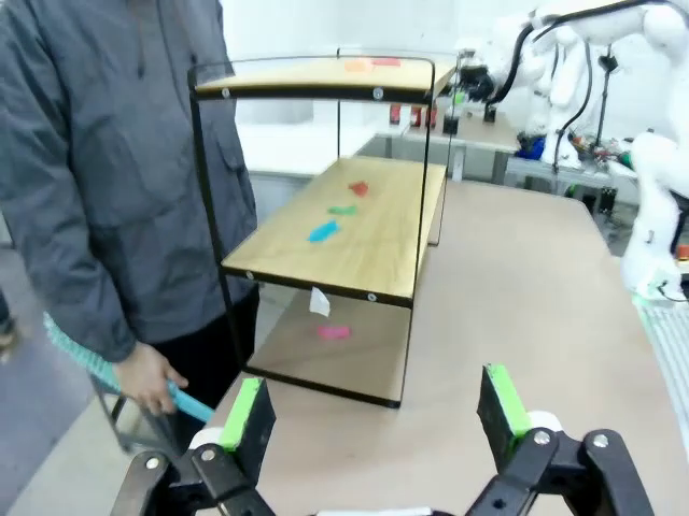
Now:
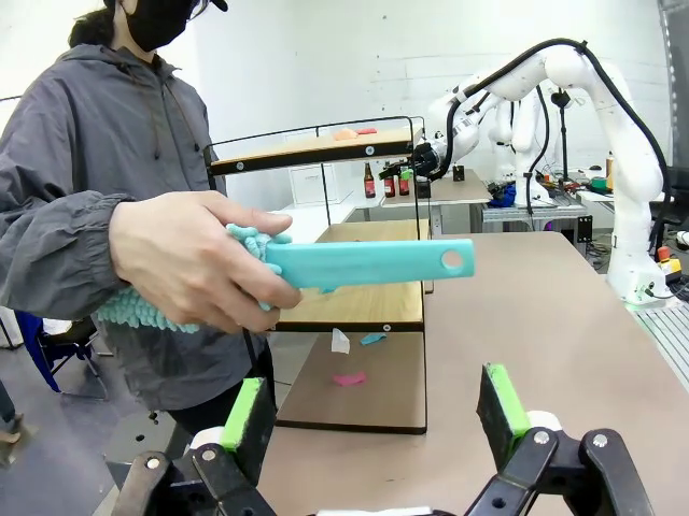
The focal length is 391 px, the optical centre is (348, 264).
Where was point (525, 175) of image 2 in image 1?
[558, 132]
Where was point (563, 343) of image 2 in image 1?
[564, 332]
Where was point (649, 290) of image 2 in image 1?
[661, 288]
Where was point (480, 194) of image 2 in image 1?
[509, 141]
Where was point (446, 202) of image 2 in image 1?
[472, 143]
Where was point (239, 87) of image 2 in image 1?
out of view
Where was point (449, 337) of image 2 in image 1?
[445, 299]
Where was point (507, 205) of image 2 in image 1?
[534, 158]
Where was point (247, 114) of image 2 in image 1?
[277, 25]
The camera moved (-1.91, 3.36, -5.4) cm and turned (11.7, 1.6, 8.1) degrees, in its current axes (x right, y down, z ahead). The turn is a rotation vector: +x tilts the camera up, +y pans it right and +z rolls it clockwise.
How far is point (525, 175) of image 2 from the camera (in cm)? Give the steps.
In image 1: (558, 132)
Lens distortion: too large to triangulate
Depth by eye ≈ 196.3 cm
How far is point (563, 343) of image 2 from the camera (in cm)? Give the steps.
In image 1: (564, 332)
Lens distortion: too large to triangulate
Depth by eye ≈ 56.4 cm
